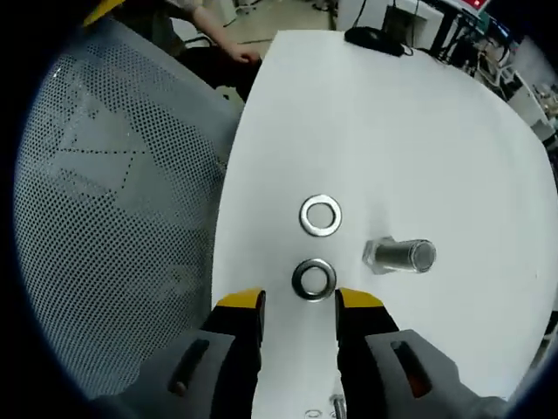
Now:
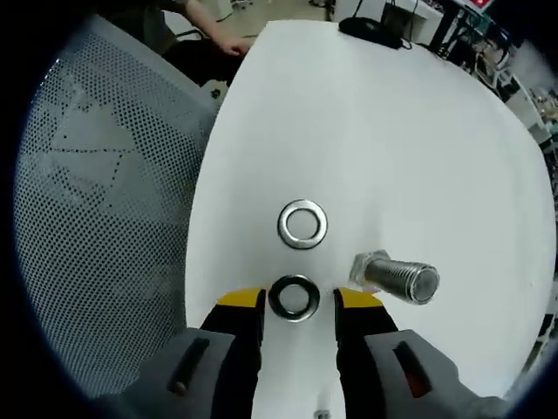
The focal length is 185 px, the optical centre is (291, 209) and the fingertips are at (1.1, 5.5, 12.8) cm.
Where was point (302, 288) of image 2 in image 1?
[321, 271]
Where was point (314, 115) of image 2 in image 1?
[326, 121]
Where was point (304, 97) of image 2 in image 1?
[317, 104]
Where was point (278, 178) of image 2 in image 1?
[298, 177]
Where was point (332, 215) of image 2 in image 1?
[346, 207]
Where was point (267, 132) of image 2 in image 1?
[286, 136]
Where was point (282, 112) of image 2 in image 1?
[298, 118]
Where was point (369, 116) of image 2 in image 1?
[374, 120]
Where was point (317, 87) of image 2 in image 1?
[327, 95]
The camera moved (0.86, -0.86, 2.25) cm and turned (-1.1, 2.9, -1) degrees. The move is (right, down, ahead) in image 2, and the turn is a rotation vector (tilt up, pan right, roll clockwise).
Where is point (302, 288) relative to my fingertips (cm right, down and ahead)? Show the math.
Same point in image 1: (321, 271)
Lens distortion: too large to triangulate
Estimated depth: about 12.7 cm
Right of the camera: about 0.8 cm
Down from the camera: about 5.8 cm
From the fingertips = (right, down, depth) - fingertips = (0.8, 5.8, 12.7) - (1.1, 5.5, 12.8) = (-0.3, 0.3, -0.1) cm
If I closed now, would that point be between the fingertips? yes
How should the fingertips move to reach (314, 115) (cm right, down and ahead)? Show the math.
Same point in image 1: (326, 121)
Lens distortion: small
Corrected for the turn = (326, 121) rotated by (1.1, -2.9, 1) degrees = (318, 118)
Parallax in x = 318 - 314 = 4 px, too small to triangulate
Estimated depth: about 15.6 cm
Right of the camera: about 2.1 cm
Down from the camera: about -8.8 cm
From the fingertips = (right, down, depth) - fingertips = (2.1, -8.8, 15.6) - (1.1, 5.5, 12.8) = (1.0, -14.3, 2.8) cm
If I closed now, would that point be between the fingertips? no
